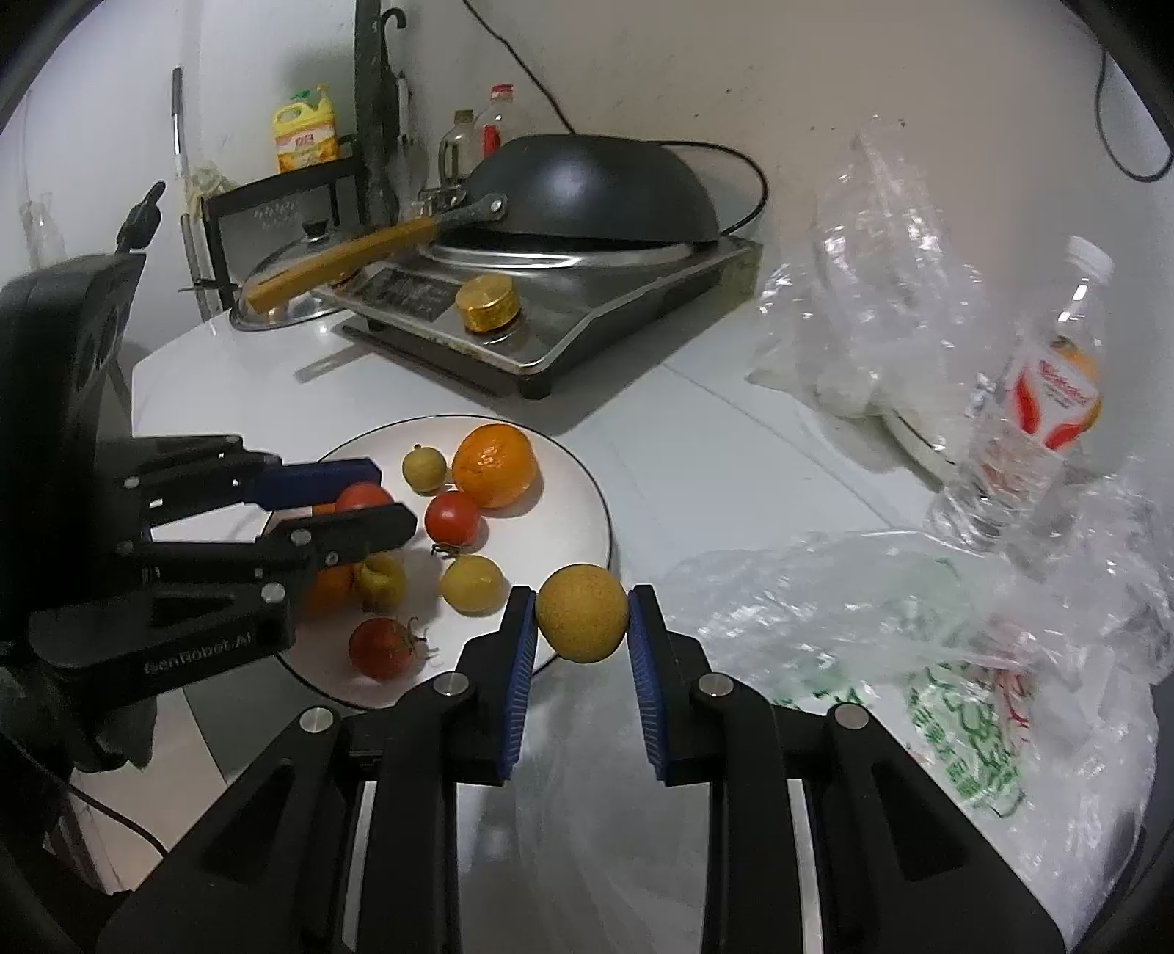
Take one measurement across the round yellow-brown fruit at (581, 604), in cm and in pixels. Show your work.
True span ≈ 2.6 cm
Edges: (578, 563), (586, 664)
Span in pixels = sqrt((586 - 578)^2 + (664 - 563)^2) = 101 px
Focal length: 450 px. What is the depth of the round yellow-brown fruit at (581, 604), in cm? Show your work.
Distance from the camera = focal length * true span / span in pixels = 450 * 2.6 / 101 = 11.6 cm
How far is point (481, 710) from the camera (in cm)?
7.5
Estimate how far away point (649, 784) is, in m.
0.145
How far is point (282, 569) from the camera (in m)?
0.110
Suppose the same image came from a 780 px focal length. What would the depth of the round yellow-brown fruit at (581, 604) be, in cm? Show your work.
Distance from the camera = focal length * true span / span in pixels = 780 * 2.6 / 101 = 20.1 cm
